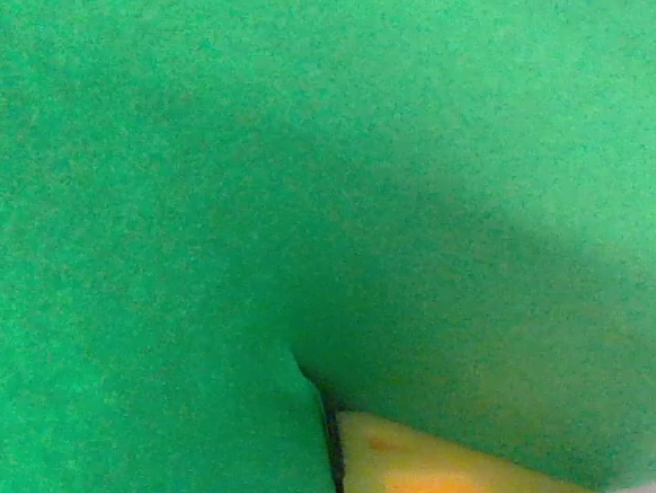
Looking at this frame, how far are the fingertips from the green paper at [433, 121] (centimetres)? Round it. Format: JSON -> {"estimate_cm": 6}
